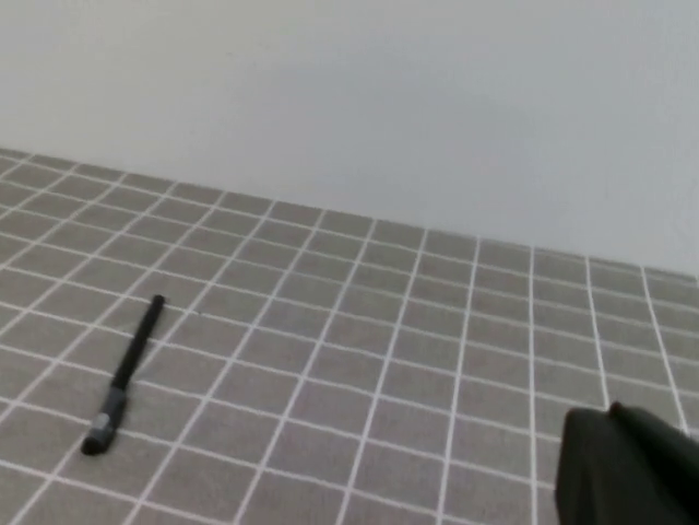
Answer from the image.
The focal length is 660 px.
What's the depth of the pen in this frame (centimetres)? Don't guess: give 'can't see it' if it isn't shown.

36.4 centimeters

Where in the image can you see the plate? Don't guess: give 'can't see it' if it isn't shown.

can't see it

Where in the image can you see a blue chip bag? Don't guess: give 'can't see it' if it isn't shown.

can't see it

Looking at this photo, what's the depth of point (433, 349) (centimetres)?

40.1 centimeters

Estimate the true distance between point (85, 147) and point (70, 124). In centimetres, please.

2.2 centimeters

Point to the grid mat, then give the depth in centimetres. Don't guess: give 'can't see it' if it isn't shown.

(360, 361), 38.6 centimeters

